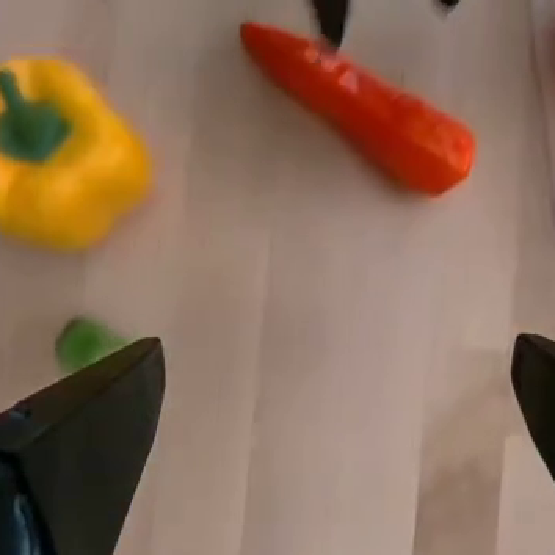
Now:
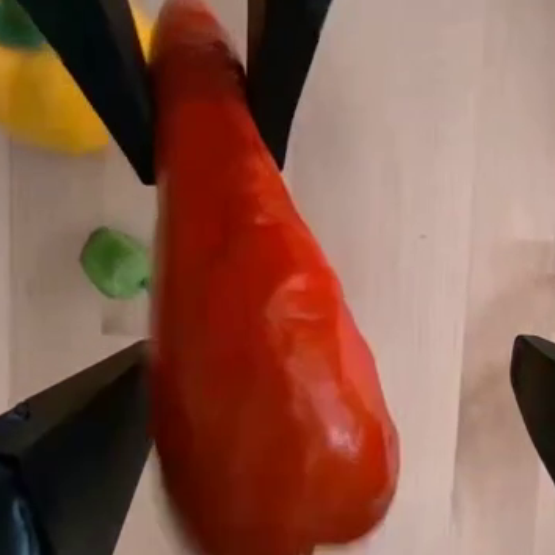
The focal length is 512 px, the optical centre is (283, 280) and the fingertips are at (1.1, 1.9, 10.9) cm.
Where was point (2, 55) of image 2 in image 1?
[3, 168]
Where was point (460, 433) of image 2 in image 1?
[417, 529]
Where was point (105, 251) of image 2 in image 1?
[83, 339]
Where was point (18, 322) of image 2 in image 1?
out of view
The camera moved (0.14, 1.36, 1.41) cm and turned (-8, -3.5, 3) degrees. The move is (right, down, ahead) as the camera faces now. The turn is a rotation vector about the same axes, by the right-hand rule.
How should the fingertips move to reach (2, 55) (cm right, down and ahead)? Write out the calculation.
Same point in image 1: (3, 168)
Lens distortion: small
With the camera's turn undone = (3, 168) rotated by (8, 3.5, -3) degrees = (25, 110)
Shift in y = 110 − 55 = 55 px
Pixels from centre = 110 − 280 = -170 px
Depth = (focal length × move down − pixels from centre × move ahead) / shift = (512 × 1.36 − (-170) × 1.41) / 55 = (696.32 − (-239.7)) / 55 = 936.02 / 55 = 17.0 cm
Right of the camera ≈ -9.5 cm
Down from the camera ≈ -7.6 cm
From the fingertips = (right, down, depth) − fingertips = (-9.5, -7.6, 17.0) − (1.1, 1.9, 10.9) = (-10.6, -9.5, 6.1) cm
Between the fingers? no
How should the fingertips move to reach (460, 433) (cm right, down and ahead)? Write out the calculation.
Same point in image 1: (417, 529)
Lens distortion: small
With the camera's turn undone = (417, 529) rotated by (8, 3.5, -3) degrees = (453, 442)
Shift in y = 442 − 433 = 9 px, too small to triangulate
Estimated depth ≈ 27.1 cm
Right of the camera = (x − centre x) × depth / focal length = (460 − 283) × 27.1 / 512 = 9.4 cm
Down from the camera = (y − centre y) × depth / focal length = (433 − 280) × 27.1 / 512 = 8.1 cm
From the fingertips = (right, down, depth) − fingertips = (9.4, 8.1, 27.1) − (1.1, 1.9, 10.9) = (8.3, 6.2, 16.2) cm
Between the fingers? no
